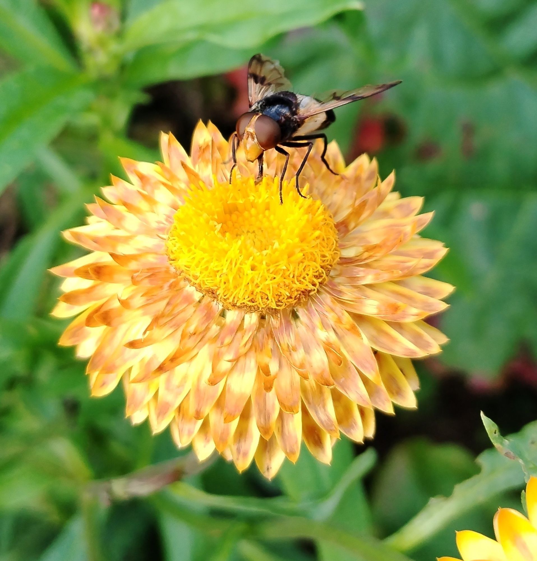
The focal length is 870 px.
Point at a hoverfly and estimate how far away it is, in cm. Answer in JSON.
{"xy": [286, 115], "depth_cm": 9.9}
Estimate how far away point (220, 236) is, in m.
0.10
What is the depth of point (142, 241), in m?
0.10
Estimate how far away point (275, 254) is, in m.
0.10
